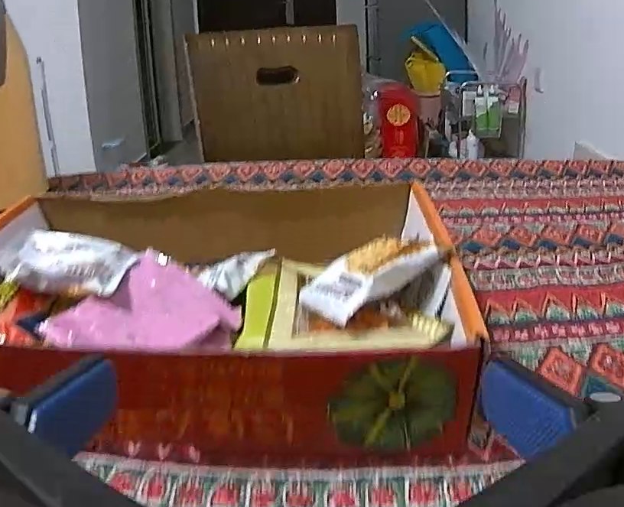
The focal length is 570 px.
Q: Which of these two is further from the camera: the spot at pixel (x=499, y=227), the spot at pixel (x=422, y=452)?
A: the spot at pixel (x=499, y=227)
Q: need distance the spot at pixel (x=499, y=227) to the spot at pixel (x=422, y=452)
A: ~32.2cm
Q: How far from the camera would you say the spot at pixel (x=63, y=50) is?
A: ~260.3cm
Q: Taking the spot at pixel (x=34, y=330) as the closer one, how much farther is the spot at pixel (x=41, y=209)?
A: ~17.1cm
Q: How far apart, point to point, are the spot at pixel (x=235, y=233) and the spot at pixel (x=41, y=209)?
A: ~17.6cm
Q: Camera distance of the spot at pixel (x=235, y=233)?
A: ~46.3cm
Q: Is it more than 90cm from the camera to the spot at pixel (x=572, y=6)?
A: yes
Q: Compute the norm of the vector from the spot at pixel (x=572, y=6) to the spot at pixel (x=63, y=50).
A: ~237.8cm
